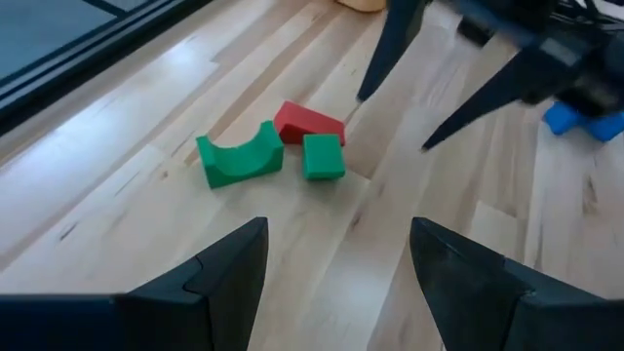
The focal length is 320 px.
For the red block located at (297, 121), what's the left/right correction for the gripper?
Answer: 0.025 m left.
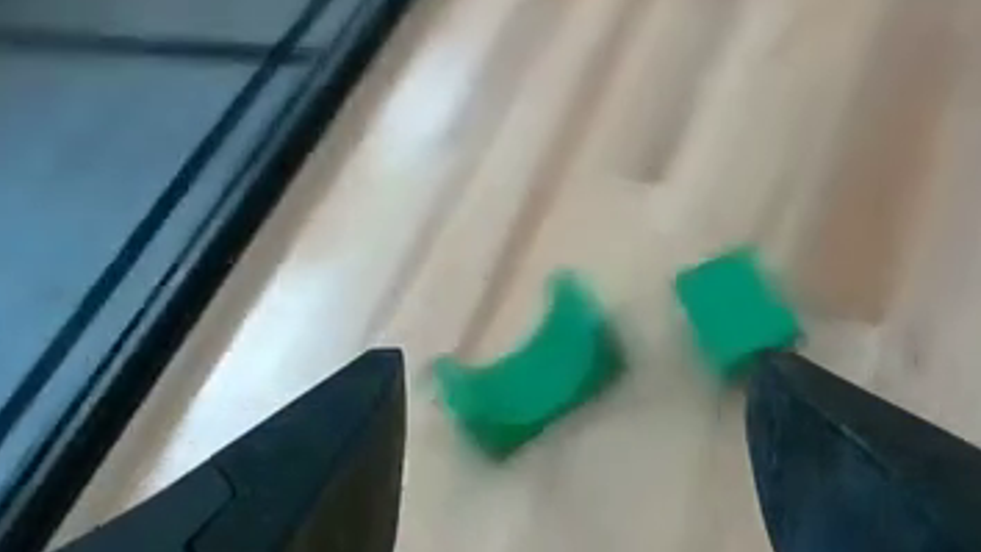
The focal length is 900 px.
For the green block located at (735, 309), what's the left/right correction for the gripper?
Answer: 0.061 m right.
